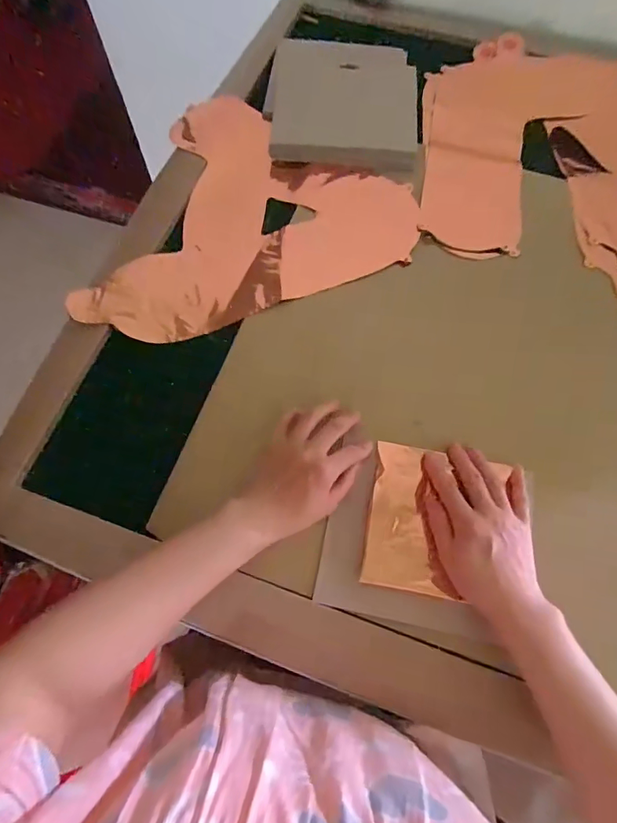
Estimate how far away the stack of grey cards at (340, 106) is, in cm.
63.3
